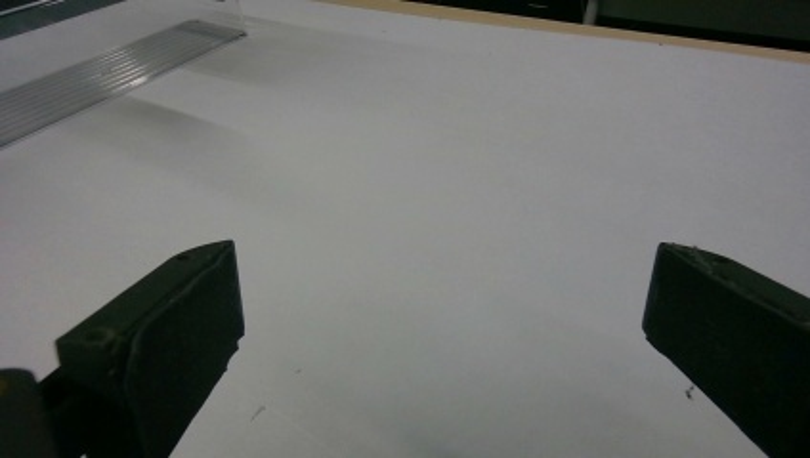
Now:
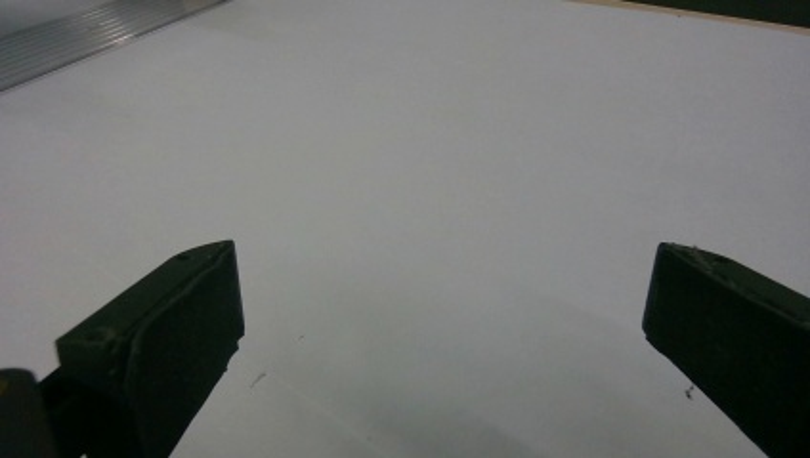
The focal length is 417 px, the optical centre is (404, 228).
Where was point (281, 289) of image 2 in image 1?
[281, 324]
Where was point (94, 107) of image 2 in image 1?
[110, 149]
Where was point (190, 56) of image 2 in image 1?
[198, 96]
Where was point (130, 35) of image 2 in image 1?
[144, 77]
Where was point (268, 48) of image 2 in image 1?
[272, 86]
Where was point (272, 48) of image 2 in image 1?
[275, 86]
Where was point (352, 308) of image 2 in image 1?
[346, 341]
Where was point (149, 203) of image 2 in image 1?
[160, 241]
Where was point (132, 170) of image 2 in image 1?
[144, 210]
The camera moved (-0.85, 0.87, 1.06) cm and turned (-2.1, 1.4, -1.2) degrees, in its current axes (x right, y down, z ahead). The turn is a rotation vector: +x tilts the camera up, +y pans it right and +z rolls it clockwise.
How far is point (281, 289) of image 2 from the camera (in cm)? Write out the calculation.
In image 1: (281, 324)
Lens distortion: small
Corrected for the turn = (281, 324) rotated by (2.1, -1.4, 1.2) degrees = (269, 306)
Shift in y = 306 - 289 = 17 px
Pixels from centre = 306 - 228 = 78 px
Depth = (focal length × move down - pixels from centre × move ahead) / shift = (417 × 0.87 - 78 × 1.06) / 17 = (362.79 - 82.68) / 17 = 280.11 / 17 = 16.5 cm
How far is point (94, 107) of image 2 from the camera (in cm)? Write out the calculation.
In image 1: (110, 149)
Lens distortion: small
Corrected for the turn = (110, 149) rotated by (2.1, -1.4, 1.2) degrees = (94, 125)
Shift in y = 125 - 107 = 18 px
Pixels from centre = 125 - 228 = -103 px
Depth = (focal length × move down - pixels from centre × move ahead) / shift = (417 × 0.87 - (-103) × 1.06) / 18 = (362.79 - (-109.18)) / 18 = 471.97 / 18 = 26.2 cm
